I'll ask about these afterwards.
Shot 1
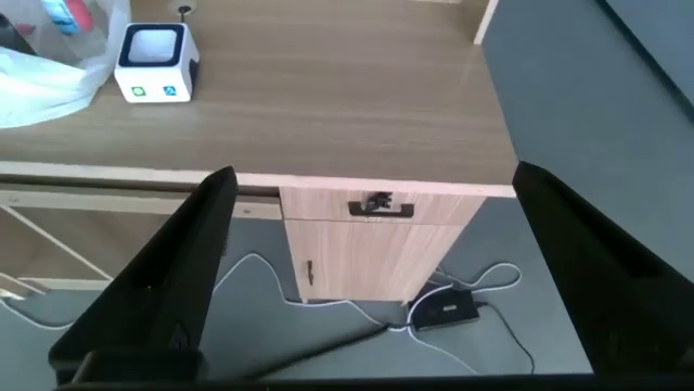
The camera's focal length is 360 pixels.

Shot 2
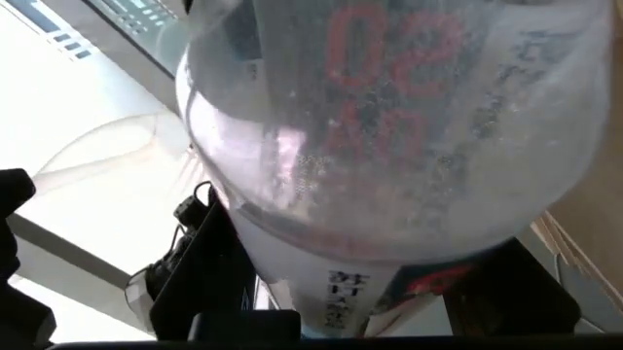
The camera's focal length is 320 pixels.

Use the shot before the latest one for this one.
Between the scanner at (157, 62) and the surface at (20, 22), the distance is 21.3cm.
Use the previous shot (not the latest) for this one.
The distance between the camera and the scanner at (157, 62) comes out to 47.9cm.
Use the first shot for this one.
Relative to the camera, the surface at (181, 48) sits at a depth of 49.1cm.
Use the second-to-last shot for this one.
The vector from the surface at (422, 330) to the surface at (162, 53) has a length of 99.3cm.
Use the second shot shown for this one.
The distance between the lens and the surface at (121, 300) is 124.0cm.
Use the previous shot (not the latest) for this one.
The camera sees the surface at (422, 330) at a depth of 109.3cm.
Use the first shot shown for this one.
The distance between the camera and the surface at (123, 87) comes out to 47.4cm.
